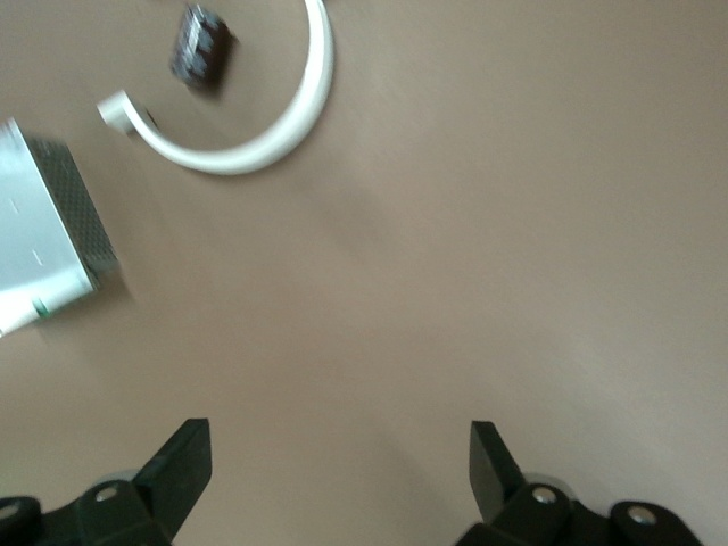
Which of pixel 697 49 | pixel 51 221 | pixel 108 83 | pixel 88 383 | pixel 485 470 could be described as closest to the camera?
pixel 485 470

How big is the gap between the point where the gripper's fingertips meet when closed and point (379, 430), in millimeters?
184

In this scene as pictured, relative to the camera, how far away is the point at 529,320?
0.311 metres

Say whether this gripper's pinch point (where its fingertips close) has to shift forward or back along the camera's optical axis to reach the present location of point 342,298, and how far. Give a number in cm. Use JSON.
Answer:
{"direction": "forward", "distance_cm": 16.7}

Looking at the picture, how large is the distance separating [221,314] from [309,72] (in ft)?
0.629

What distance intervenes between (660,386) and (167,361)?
37.1 cm

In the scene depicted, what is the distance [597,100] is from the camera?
0.943 ft

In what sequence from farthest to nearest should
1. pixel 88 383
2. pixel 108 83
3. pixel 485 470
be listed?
1. pixel 88 383
2. pixel 108 83
3. pixel 485 470

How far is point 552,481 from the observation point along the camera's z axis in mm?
321

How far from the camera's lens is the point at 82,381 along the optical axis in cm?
37.7

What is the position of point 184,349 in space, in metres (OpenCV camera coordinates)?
(-0.149, 0.059, 0.357)

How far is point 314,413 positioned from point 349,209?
160 millimetres

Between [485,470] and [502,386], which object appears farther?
[502,386]

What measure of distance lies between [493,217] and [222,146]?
0.682 ft

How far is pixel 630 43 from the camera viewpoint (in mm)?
281

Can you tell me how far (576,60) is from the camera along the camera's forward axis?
0.287 m

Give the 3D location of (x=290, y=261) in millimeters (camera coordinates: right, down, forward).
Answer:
(-58, -13, 334)

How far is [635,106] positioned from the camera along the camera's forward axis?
0.284 metres

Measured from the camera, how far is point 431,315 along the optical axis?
32.2 cm

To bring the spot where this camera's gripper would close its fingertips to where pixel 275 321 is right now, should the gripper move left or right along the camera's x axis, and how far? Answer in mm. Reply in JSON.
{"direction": "left", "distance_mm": 61}

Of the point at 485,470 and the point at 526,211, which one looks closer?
the point at 485,470

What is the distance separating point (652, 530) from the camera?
91 mm

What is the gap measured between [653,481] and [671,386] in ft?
0.232

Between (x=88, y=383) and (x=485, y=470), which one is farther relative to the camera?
(x=88, y=383)

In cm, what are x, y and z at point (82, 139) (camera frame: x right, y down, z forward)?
(-23.0, -11.2, 35.2)

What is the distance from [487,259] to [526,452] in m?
0.145

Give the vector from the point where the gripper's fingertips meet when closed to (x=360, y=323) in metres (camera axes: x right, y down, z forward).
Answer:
(0.005, -0.028, 0.167)
